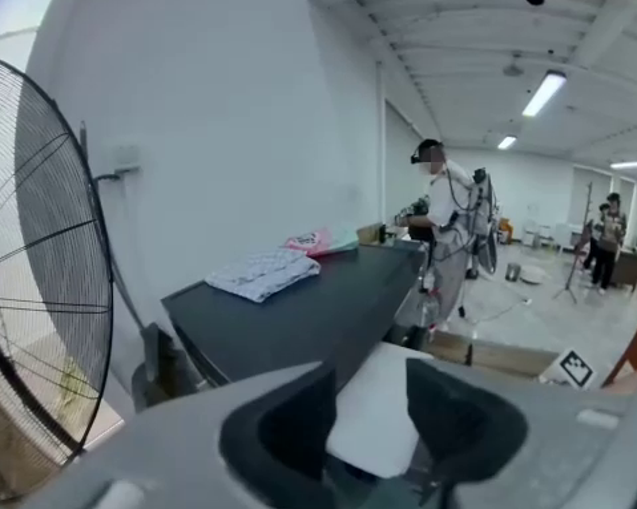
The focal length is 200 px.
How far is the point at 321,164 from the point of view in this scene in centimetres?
119.9

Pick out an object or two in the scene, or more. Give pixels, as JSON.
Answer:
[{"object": "white drawer", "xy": [383, 411]}]

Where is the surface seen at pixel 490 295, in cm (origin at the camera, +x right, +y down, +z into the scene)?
(217.4, 53.7, 194.8)

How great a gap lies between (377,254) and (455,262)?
119.9 cm

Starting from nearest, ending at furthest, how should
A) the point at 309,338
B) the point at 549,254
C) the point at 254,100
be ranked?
the point at 309,338 → the point at 254,100 → the point at 549,254

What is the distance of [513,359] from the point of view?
1.05 m

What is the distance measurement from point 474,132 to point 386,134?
9.788 ft

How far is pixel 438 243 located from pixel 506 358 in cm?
119.1

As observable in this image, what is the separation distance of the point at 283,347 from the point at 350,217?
139.3cm

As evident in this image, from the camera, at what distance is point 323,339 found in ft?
0.90

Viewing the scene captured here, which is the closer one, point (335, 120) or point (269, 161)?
point (269, 161)

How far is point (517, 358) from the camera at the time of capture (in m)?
1.05

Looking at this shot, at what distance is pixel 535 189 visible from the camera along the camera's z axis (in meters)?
3.01

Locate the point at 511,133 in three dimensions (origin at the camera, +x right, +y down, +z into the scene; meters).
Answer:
(3.815, -2.639, 2.573)

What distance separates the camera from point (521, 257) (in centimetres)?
282.5

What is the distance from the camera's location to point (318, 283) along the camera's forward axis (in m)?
0.44

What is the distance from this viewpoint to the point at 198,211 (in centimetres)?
72.7

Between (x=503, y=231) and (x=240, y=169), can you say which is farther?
(x=503, y=231)
